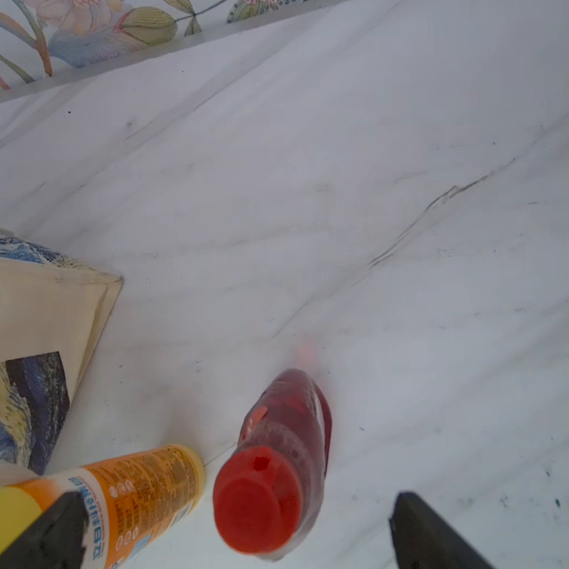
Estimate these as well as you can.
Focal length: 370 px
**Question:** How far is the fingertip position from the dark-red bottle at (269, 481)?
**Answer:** The dark-red bottle at (269, 481) is 2.1 cm away.

